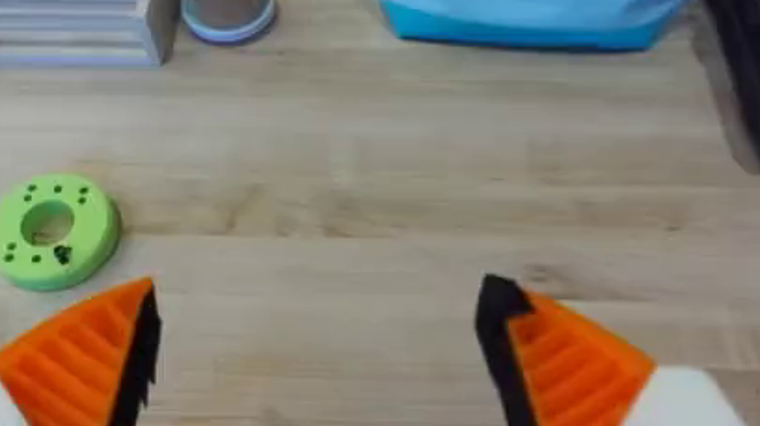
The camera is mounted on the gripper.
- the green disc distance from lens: 19.4 in.
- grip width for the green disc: 3.5 in.
